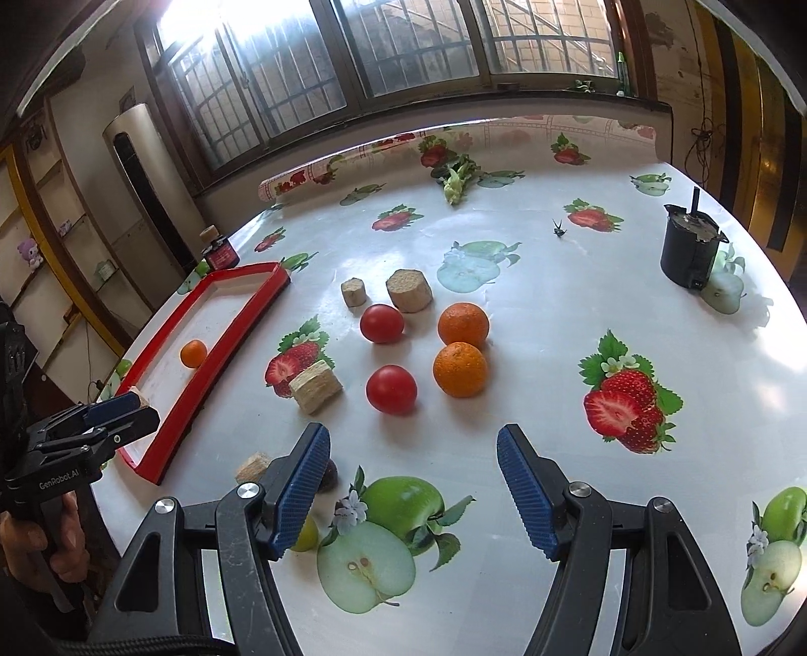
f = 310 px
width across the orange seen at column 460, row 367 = 3.4 cm.
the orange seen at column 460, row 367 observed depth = 18.7 cm.
